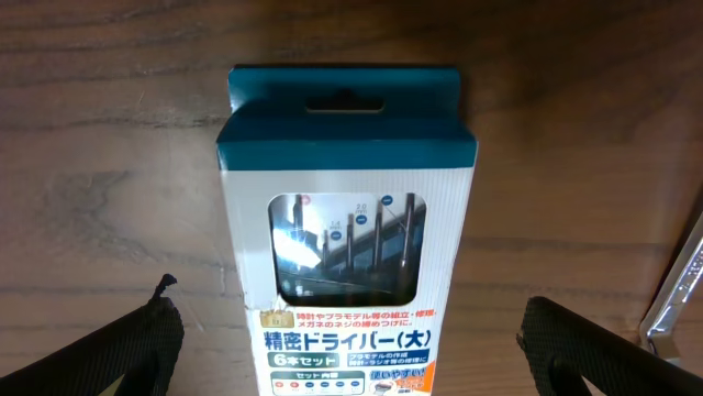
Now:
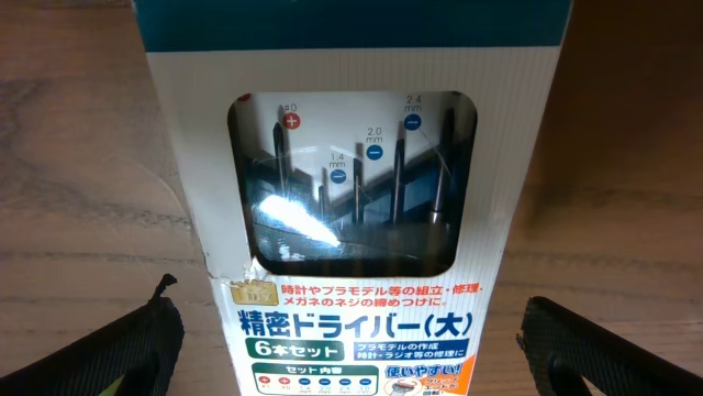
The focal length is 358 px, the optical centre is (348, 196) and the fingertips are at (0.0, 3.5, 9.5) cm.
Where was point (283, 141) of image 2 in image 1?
[300, 215]
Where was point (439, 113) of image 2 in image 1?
[405, 195]
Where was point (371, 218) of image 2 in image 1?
[359, 264]
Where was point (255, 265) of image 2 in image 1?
[279, 300]
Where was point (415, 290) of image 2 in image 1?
[390, 315]
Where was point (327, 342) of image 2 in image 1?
[328, 354]
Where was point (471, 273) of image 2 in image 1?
[428, 302]
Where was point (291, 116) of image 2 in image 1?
[304, 196]
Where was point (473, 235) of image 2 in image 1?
[428, 276]
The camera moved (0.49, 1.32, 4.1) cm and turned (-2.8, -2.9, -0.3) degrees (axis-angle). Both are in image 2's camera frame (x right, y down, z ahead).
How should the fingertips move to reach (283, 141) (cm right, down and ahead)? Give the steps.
Same point in image 1: (300, 215)
Lens distortion: small
Without the rotation = (300, 215) rotated by (2.8, 2.9, 0.3) degrees = (318, 197)
Disparity in y = 197 - 141 = 56 px
Pixels from centre = 197 - 196 = 1 px
Depth = (focal length * move down - pixels from centre * move ahead) / disparity = (358 * 1.32 - 1 * 4.1) / 56 = (472.56 - 4.1) / 56 = 468.46 / 56 = 8.4 cm
Right of the camera = (x - centre x) * depth / focal length = (283 - 348) * 8.4 / 358 = -1.5 cm
Down from the camera = (y - centre y) * depth / focal length = (141 - 196) * 8.4 / 358 = -1.3 cm
Offset = (right, down, depth) - fingertips = (-1.5, -1.3, 8.4) - (0.0, 3.5, 9.5) = (-1.5, -4.8, -1.1) cm
Between the fingers? no
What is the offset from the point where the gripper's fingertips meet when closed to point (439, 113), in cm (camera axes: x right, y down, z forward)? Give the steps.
Same point in image 1: (405, 195)
Lens distortion: small
Without the rotation = (405, 195) rotated by (2.8, 2.9, 0.3) degrees = (424, 178)
Disparity in y = 178 - 113 = 65 px
Pixels from centre = 178 - 196 = -18 px
Depth = (focal length * move down - pixels from centre * move ahead) / disparity = (358 * 1.32 - (-18) * 4.1) / 65 = (472.56 - (-73.8)) / 65 = 546.36 / 65 = 8.4 cm
Right of the camera = (x - centre x) * depth / focal length = (439 - 348) * 8.4 / 358 = 2.1 cm
Down from the camera = (y - centre y) * depth / focal length = (113 - 196) * 8.4 / 358 = -1.9 cm
Offset = (right, down, depth) - fingertips = (2.1, -1.9, 8.4) - (0.0, 3.5, 9.5) = (2.1, -5.4, -1.1) cm
Between the fingers? no
